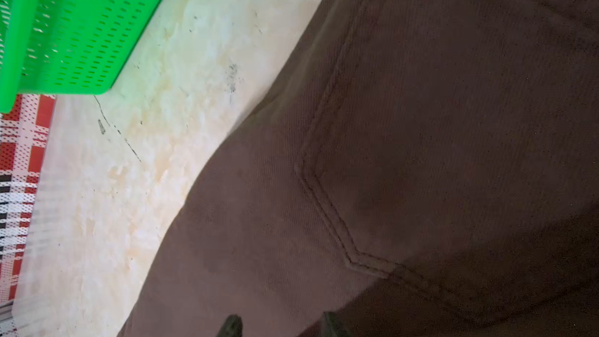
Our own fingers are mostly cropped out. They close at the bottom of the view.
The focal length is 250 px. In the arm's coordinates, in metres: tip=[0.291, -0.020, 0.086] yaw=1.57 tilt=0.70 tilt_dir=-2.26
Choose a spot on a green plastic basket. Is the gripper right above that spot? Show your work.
Green plastic basket: at (51, 34)
Where the gripper would land: (332, 286)
Offset right in the image ≈ -0.228 m
Offset up in the image ≈ 0.173 m
Image right, in the arm's axes = (cos(yaw), sin(yaw)) = (cos(1.57), sin(1.57)) = (0.001, 1.000)
Image up, in the arm's axes = (-sin(yaw), cos(yaw)) = (-1.000, 0.001)
Move = offset right × image right + offset up × image up = -0.228 × (0.001, 1.000) + 0.173 × (-1.000, 0.001) = (-0.173, -0.228) m
Goal = tip + move = (0.291, -0.020) + (-0.173, -0.228) = (0.118, -0.248) m
Length of the move = √((-0.173)² + (-0.228)²) = 0.286 m
Lined up (within 0.02 m)? 0.286 ≥ 0.02, so no
